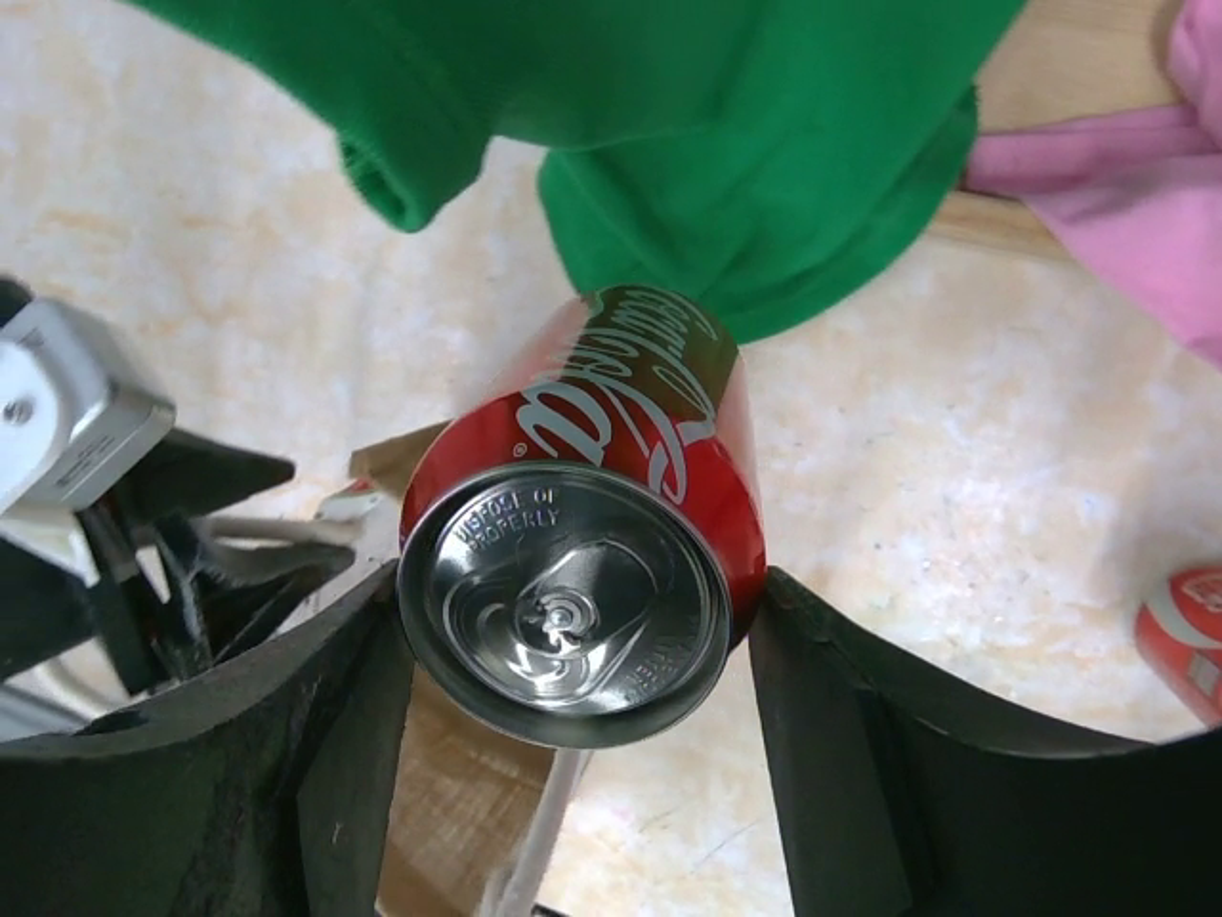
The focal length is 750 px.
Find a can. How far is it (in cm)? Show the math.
Location: (583, 568)
Opposite edges: (402, 540), (757, 500)
Size in the image = sqrt((757 - 402)^2 + (540 - 500)^2) = 357 px
Real size ≈ 5.9 cm
Depth = focal length * real size / size in the image = 750 * 5.9 / 357 = 12.4 cm
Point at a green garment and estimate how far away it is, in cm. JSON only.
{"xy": [753, 153], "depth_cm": 31.0}
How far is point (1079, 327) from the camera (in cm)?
35.9
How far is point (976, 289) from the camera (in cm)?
36.7
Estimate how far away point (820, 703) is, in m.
0.10
